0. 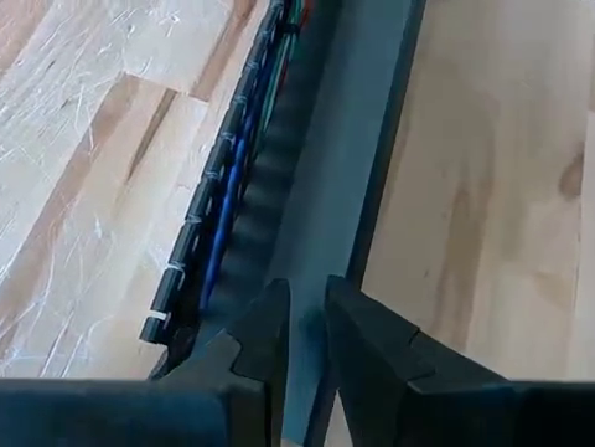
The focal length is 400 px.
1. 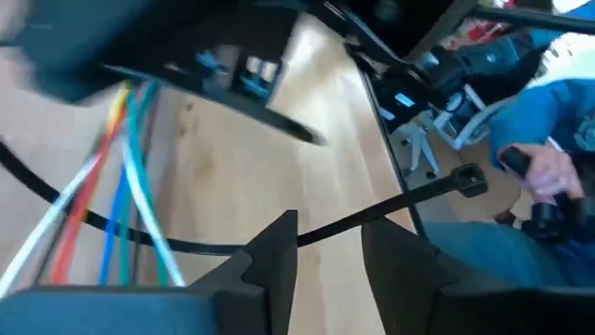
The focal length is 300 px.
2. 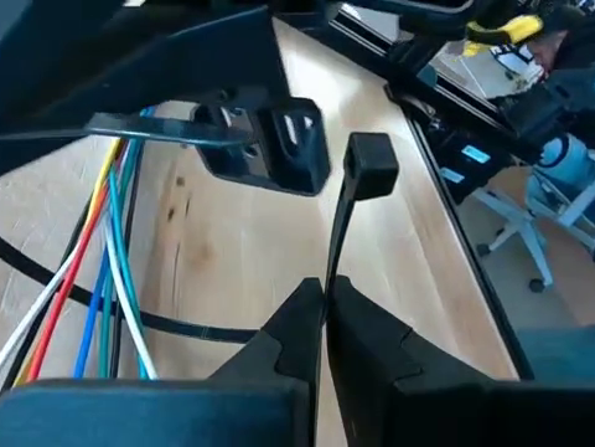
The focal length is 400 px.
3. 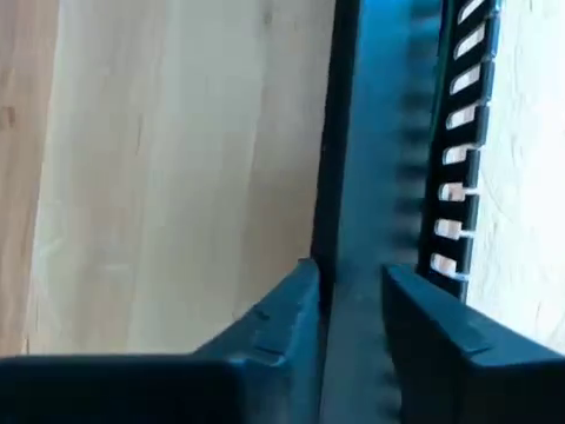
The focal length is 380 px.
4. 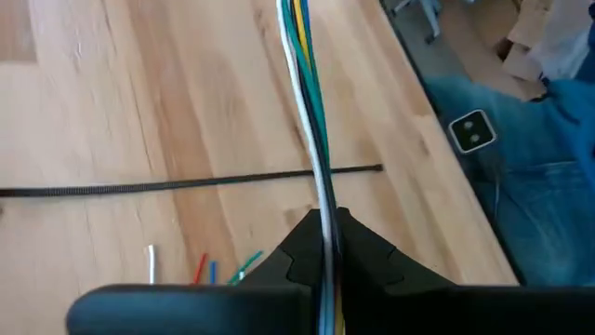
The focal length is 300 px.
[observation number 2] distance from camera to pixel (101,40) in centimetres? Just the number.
8.6

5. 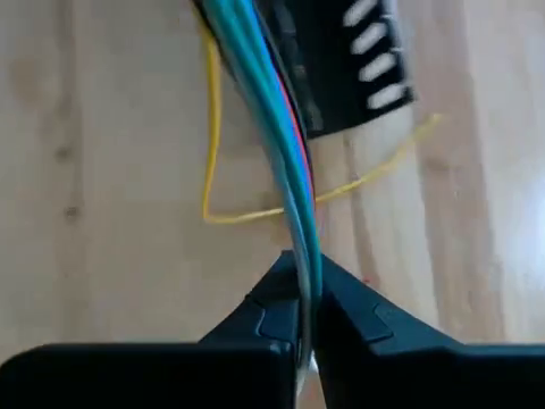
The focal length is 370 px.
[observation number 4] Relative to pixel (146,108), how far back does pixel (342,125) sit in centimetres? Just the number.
9.0

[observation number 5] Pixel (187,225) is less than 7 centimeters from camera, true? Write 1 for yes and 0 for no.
0

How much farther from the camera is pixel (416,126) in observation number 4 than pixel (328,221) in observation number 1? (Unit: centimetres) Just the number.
13.3

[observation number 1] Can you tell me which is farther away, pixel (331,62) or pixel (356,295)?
pixel (331,62)

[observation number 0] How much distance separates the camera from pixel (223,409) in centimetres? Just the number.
3.4

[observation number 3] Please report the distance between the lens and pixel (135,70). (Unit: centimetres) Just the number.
16.6

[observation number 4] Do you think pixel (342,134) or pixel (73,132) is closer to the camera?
pixel (73,132)

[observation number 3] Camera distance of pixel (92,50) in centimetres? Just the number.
16.6

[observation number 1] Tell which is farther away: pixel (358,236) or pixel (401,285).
pixel (358,236)

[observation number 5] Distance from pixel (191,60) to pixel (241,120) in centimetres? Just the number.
3.7

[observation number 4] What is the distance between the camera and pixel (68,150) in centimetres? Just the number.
16.8

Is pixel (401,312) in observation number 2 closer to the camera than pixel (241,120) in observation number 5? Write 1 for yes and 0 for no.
0

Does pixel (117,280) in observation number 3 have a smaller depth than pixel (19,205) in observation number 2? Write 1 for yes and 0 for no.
0

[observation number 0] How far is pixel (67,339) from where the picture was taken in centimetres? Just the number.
14.0

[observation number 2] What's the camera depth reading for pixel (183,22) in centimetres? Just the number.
9.6

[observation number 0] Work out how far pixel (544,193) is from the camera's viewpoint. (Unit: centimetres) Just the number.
19.6

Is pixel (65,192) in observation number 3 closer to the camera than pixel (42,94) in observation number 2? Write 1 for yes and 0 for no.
0

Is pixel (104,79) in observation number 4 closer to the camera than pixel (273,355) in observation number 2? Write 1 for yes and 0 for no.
0

